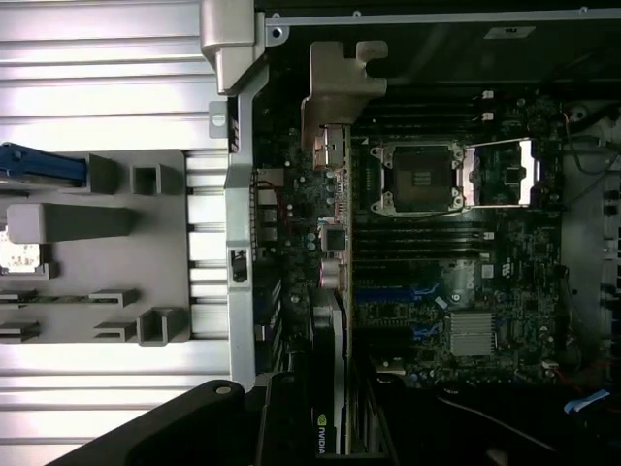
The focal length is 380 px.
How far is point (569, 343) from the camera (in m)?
0.390
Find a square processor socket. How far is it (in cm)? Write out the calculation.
Location: (419, 170)
Endpoints: (382, 180), (456, 178)
Apparent size = sqrt((456 - 382)^2 + (180 - 178)^2) = 74 px
Actual size ≈ 7.4 cm
Depth = focal length * actual size / apparent size = 380 * 7.4 / 74 = 38.0 cm
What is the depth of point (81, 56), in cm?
40.4
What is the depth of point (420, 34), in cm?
25.7
